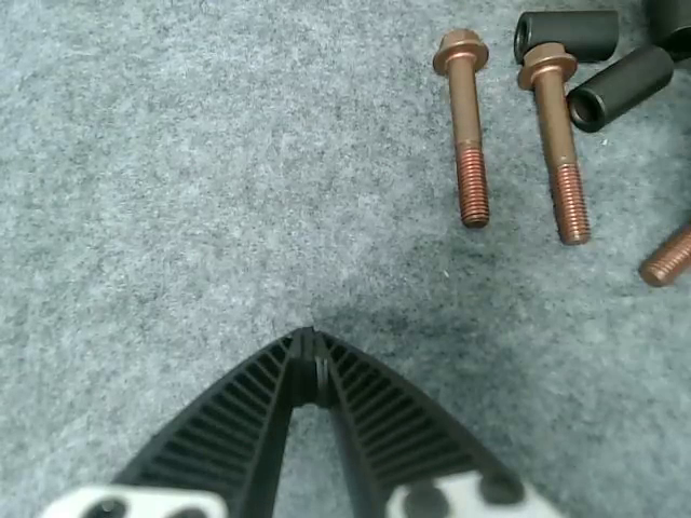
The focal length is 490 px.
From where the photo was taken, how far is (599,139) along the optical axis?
185 mm

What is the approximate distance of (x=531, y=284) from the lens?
0.17m

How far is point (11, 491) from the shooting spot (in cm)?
14.8

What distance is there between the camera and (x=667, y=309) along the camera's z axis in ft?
0.54

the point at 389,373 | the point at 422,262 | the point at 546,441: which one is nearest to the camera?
the point at 389,373

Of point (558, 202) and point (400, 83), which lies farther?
point (400, 83)

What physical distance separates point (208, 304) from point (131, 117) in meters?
0.09

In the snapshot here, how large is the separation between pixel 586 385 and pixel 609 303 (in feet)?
0.10

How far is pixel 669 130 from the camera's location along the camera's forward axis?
18.5 cm

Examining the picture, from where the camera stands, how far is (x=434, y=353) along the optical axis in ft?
0.52

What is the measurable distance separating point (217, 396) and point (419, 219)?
10.0 cm

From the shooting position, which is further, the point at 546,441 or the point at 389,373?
the point at 546,441

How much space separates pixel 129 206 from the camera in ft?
0.59

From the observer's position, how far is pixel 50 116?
0.637ft

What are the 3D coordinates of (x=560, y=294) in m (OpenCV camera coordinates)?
(0.073, 0.012, 0.165)

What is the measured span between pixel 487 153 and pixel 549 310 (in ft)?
0.20

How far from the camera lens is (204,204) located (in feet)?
0.59

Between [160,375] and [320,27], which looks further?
[320,27]

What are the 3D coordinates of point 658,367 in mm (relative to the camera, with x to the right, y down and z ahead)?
(101, 35, 157)

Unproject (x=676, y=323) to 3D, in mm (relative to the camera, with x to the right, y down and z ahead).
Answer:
(110, 21, 161)

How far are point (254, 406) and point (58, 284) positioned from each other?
108 mm

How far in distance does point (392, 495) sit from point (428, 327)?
0.09 meters

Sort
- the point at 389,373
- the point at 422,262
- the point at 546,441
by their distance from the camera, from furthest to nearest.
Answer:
the point at 422,262
the point at 546,441
the point at 389,373
